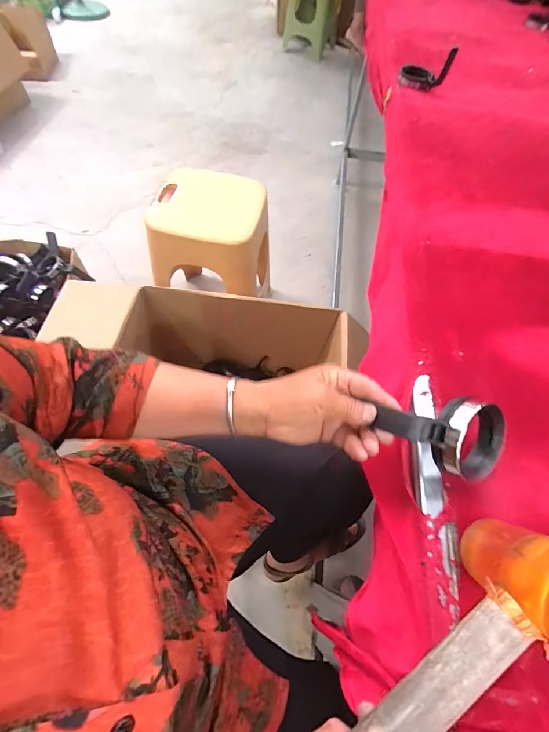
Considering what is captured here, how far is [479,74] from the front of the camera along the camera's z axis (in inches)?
32.43

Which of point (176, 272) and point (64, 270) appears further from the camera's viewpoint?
point (176, 272)

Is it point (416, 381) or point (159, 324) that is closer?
point (416, 381)

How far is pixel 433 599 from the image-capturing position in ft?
0.86

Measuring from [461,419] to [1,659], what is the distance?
0.33 metres

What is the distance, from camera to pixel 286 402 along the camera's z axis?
0.30 meters

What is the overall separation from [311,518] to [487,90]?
3.349 ft

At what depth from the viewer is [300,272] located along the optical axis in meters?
1.52

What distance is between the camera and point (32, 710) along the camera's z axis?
159 millimetres

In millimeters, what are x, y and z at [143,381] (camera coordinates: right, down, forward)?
(-121, 14, 308)

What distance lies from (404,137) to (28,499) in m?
0.79

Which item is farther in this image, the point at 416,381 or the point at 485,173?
the point at 485,173

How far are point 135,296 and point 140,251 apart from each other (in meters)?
0.64

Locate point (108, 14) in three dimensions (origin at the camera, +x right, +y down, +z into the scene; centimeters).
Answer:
(-97.3, -205.5, 195.3)

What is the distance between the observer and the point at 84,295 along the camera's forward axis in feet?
2.82

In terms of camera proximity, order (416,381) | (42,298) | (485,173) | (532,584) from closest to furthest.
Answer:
1. (532,584)
2. (416,381)
3. (485,173)
4. (42,298)

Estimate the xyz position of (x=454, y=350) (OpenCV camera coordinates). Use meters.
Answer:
(0.208, -0.019, 0.389)

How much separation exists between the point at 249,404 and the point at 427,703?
226mm

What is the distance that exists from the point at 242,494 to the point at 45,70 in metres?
2.47

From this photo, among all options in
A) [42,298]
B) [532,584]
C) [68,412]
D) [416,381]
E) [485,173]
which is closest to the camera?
[532,584]

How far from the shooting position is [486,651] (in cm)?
20.1

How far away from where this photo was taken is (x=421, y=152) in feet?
1.99

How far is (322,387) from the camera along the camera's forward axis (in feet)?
0.97
